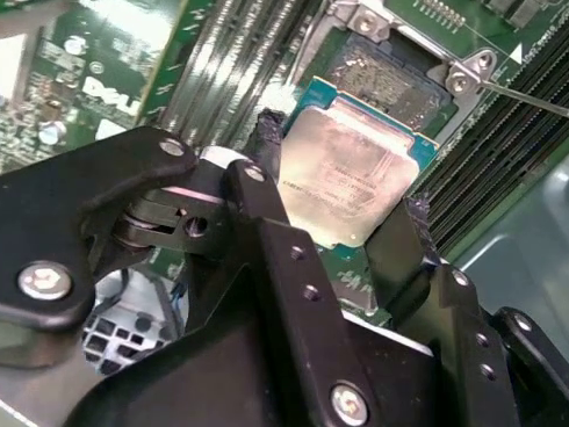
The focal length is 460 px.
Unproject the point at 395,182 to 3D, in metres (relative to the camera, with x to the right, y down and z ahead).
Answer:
(0.035, -0.010, 0.144)

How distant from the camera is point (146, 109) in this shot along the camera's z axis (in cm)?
18.1

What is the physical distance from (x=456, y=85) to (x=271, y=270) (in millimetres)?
145

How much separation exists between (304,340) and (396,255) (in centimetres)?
7.7

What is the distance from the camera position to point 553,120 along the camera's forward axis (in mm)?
194

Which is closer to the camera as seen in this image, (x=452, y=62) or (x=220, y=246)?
(x=220, y=246)

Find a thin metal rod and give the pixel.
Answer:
(555, 110)

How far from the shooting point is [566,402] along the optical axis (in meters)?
0.091

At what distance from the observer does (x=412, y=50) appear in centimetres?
18.3

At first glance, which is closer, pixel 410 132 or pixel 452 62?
pixel 410 132

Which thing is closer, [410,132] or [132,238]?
[132,238]

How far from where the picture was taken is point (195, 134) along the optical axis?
0.211 m

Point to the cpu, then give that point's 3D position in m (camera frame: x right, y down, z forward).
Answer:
[357, 164], at (0.022, -0.015, 0.140)

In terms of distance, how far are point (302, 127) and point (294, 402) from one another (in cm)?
8.9

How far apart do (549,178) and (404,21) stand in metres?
0.104

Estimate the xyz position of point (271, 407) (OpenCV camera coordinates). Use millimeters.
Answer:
(-2, 27, 64)

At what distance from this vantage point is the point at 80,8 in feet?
0.608

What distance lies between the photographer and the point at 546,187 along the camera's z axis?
214 mm

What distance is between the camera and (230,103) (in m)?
0.202
